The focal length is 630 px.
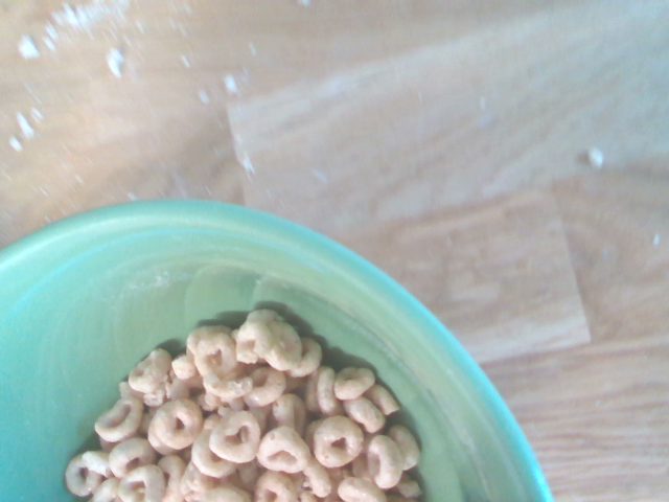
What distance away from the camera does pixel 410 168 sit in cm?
19.5

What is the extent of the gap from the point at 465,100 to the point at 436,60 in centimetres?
1.6

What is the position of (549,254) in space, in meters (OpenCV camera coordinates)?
(0.062, 0.003, 0.185)

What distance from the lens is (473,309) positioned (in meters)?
0.189

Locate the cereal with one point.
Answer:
[251, 429]

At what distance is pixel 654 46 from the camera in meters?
0.182

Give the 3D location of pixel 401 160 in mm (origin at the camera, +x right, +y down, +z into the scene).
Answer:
(20, -26, 196)

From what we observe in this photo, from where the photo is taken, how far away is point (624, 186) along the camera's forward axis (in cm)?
18.2

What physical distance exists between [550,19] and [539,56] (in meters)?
0.011

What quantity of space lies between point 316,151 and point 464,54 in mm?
54

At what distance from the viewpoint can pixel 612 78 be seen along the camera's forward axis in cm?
18.4

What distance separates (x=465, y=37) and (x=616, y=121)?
50mm

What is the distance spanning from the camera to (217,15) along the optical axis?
0.211m

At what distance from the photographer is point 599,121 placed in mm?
184

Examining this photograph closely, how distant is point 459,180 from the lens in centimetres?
19.2
